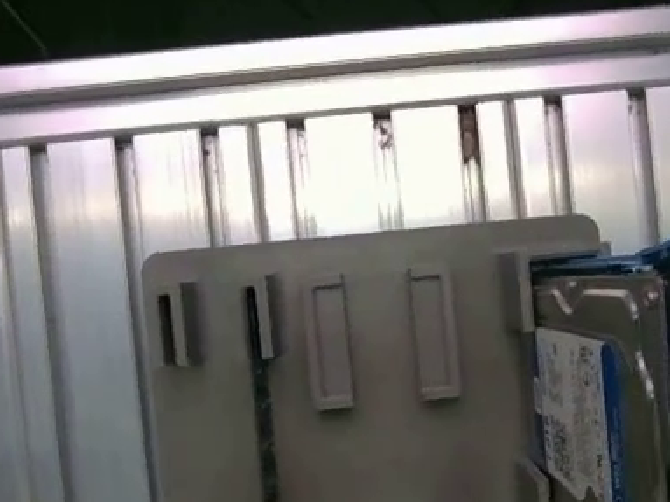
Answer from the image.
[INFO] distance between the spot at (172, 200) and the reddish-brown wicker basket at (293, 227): not in frame
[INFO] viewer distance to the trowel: can't see any trowel
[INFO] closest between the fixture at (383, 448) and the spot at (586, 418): the spot at (586, 418)
